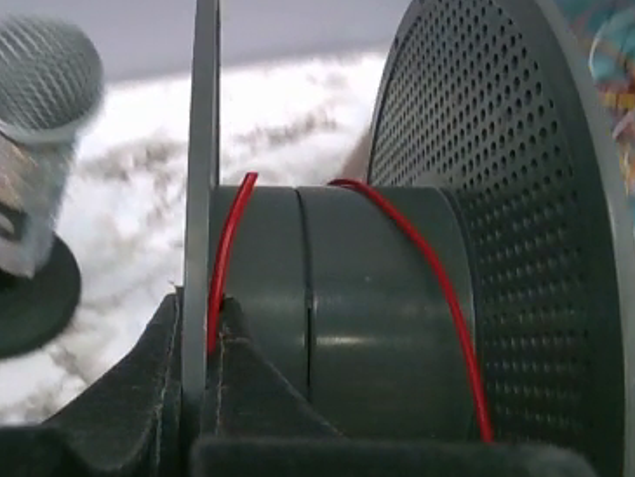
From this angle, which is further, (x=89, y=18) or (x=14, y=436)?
(x=89, y=18)

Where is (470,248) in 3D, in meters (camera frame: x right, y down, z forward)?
(0.038, 0.002, 0.179)

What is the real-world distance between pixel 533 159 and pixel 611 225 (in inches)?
1.23

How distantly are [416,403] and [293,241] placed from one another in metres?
0.049

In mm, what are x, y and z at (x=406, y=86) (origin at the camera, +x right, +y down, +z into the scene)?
(28, -49, 223)

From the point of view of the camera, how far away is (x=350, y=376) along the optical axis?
164mm

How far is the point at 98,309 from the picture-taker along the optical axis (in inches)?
20.99

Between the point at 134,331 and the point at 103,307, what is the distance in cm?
3.3

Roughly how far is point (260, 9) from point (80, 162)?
21.1 cm

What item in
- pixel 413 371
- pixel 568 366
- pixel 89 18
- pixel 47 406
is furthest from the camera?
pixel 89 18

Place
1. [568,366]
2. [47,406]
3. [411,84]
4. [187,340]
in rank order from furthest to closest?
[47,406] → [411,84] → [568,366] → [187,340]

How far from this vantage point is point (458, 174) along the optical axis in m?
0.188

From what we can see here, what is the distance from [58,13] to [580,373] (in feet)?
1.701

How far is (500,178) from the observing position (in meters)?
0.165

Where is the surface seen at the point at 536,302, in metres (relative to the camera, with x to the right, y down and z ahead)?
(0.045, 0.013, 0.148)

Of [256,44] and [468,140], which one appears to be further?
[256,44]

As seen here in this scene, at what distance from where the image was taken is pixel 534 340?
0.482 ft

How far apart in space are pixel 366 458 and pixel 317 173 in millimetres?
599

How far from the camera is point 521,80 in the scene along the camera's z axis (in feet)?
0.505

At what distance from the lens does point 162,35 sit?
1.955ft

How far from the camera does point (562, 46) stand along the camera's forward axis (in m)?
0.139

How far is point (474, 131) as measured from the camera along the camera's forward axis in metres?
0.178

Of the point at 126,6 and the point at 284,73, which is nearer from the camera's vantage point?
the point at 126,6
